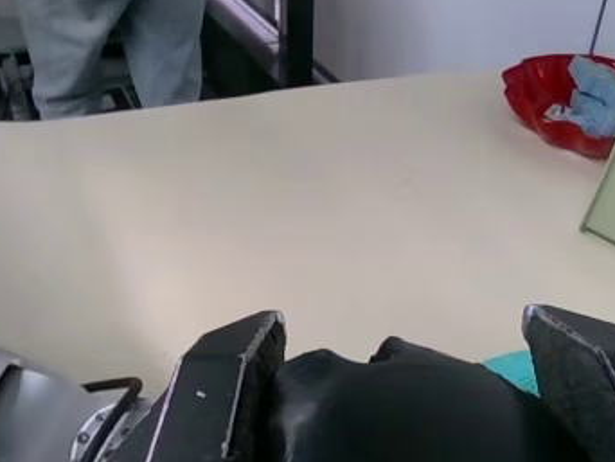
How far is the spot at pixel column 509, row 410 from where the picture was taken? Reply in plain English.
It's about 78 mm away.

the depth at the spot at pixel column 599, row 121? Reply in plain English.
About 716 mm from the camera.

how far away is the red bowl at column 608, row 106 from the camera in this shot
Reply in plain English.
Close to 750 mm.

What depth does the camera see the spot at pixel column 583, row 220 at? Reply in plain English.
Maybe 599 mm.

